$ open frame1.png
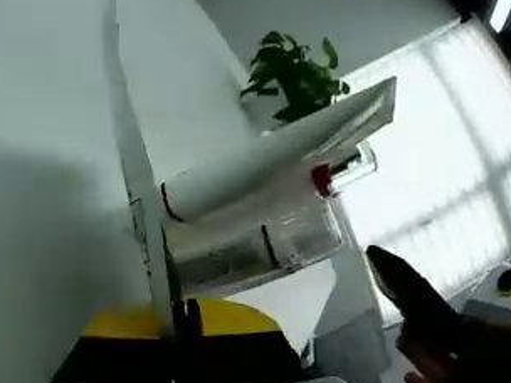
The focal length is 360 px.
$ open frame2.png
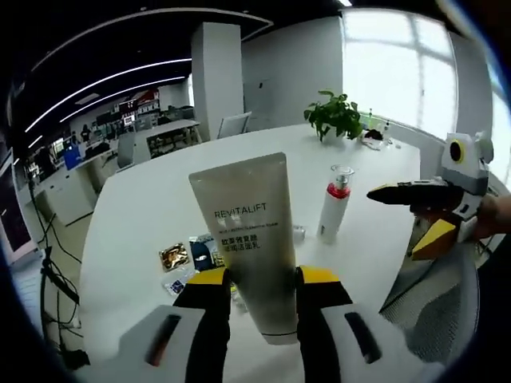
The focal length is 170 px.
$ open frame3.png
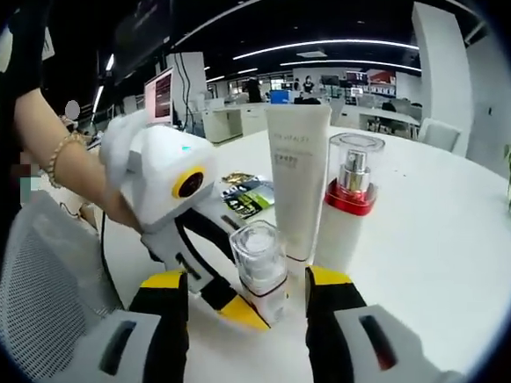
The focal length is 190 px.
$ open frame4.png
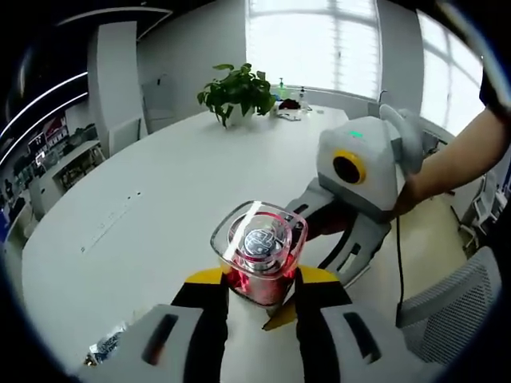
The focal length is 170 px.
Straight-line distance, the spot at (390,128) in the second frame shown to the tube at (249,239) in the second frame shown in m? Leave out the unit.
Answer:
2.50
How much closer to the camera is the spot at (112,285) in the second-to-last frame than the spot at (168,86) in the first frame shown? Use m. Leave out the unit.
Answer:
0.24
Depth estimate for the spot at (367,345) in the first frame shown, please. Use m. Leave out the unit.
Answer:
1.68
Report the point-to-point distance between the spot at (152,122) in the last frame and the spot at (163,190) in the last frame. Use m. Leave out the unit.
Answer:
3.54
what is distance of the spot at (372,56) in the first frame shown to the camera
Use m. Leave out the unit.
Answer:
2.53
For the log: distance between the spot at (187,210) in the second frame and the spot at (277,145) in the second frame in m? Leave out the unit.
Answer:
0.66
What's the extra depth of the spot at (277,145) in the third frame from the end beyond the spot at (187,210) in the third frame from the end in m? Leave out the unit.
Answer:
0.48
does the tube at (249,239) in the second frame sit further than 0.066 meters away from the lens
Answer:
yes
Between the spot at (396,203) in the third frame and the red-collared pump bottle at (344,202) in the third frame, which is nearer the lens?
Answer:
red-collared pump bottle at (344,202) in the third frame
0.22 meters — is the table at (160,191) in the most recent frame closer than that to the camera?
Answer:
no
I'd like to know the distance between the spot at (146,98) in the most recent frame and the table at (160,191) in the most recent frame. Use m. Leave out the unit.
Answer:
3.60
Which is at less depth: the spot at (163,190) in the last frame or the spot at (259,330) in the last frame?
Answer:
spot at (259,330) in the last frame
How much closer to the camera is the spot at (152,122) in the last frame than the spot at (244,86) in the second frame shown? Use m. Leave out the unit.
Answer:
0.59
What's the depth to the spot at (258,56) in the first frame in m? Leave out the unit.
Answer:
1.08
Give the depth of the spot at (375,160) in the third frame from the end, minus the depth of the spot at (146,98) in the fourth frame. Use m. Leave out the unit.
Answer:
-1.80
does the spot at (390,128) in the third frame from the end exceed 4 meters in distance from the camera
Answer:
no
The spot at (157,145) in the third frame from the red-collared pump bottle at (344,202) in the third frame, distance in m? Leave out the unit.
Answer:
0.13
